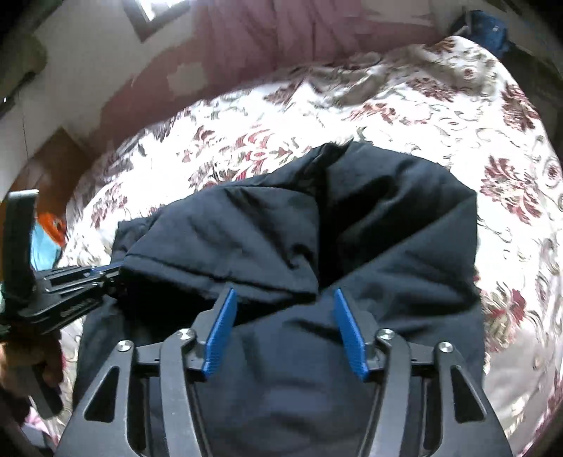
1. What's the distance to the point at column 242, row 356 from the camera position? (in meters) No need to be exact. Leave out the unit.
0.11
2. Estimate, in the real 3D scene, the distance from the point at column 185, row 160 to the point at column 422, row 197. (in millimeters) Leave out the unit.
490
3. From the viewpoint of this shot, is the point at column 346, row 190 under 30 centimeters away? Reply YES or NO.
YES
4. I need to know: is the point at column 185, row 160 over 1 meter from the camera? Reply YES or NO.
NO
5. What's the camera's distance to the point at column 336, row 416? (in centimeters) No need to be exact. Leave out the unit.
7
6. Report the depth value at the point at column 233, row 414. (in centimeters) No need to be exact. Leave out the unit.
8
